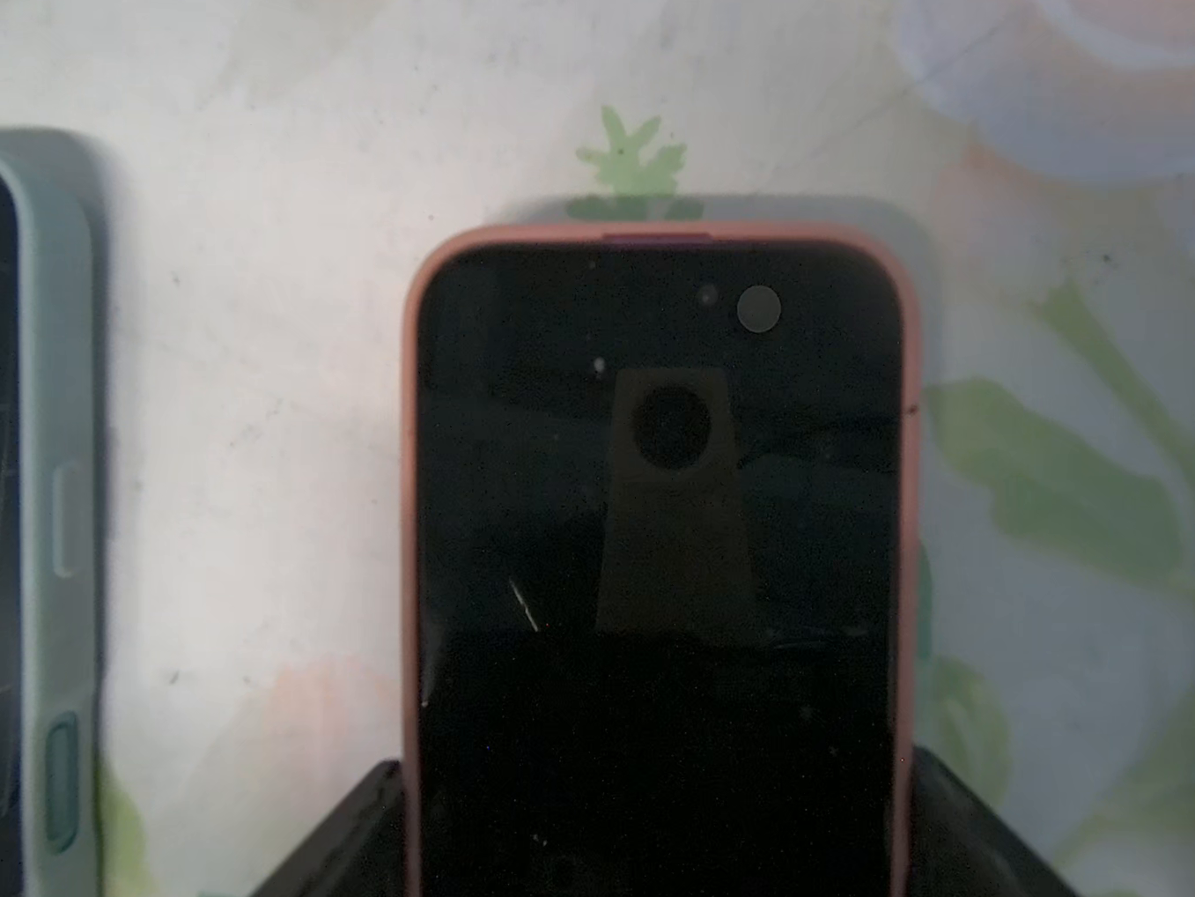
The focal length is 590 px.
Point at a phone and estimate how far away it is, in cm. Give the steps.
Position in the image: (660, 431)
Edge pixels: (404, 585), (913, 585)
Span in pixels = 913 − 404 = 509 px
Real span ≈ 7.3 cm
Distance from the camera = focal length × real span / span in pixels = 590 × 7.3 / 509 = 8.5 cm
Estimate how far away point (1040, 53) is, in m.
0.095
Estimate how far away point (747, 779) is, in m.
0.085
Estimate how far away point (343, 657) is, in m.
0.103
